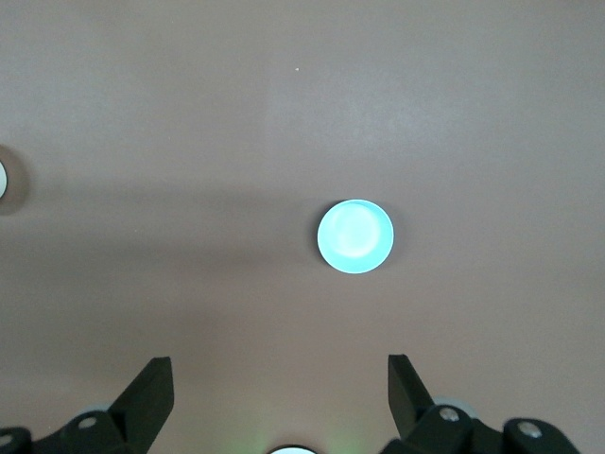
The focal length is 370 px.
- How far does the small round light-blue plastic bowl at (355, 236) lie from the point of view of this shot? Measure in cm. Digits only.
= 61
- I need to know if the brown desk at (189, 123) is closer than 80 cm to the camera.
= yes
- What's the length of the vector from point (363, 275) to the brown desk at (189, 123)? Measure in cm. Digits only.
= 38
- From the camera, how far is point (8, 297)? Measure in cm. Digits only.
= 64
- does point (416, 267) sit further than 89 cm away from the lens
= no
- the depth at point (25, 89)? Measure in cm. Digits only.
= 57
